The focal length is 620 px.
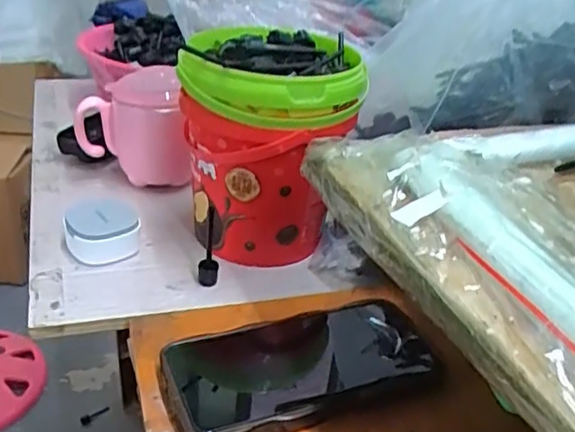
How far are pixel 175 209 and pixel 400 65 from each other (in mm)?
229

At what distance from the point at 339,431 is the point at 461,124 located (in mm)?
216

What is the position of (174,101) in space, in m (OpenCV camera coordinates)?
(-0.095, -0.097, 0.525)

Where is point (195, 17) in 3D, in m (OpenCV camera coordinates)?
(-0.079, -0.171, 0.541)

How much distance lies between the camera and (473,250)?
0.260 metres

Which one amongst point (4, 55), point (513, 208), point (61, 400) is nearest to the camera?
point (513, 208)

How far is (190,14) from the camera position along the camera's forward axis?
536 mm

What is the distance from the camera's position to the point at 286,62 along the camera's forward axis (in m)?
0.445

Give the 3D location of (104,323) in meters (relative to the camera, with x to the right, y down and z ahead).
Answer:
(-0.125, 0.073, 0.420)

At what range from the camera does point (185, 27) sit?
56.1 cm

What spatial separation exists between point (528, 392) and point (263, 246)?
0.939 feet

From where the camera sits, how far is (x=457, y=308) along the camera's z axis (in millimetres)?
245

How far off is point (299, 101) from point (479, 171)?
0.136 m

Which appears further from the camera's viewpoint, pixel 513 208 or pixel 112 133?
pixel 112 133

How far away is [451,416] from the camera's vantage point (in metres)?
0.372

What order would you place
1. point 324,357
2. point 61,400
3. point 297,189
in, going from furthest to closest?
1. point 61,400
2. point 324,357
3. point 297,189

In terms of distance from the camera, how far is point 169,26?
67.9cm

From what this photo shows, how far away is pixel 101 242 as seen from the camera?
46.2 cm

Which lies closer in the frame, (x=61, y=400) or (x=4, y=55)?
(x=61, y=400)

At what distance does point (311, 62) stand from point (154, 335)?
8.93 inches

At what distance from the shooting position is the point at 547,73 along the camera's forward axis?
1.447 feet

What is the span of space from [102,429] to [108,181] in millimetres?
781

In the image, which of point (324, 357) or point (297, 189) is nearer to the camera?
point (297, 189)
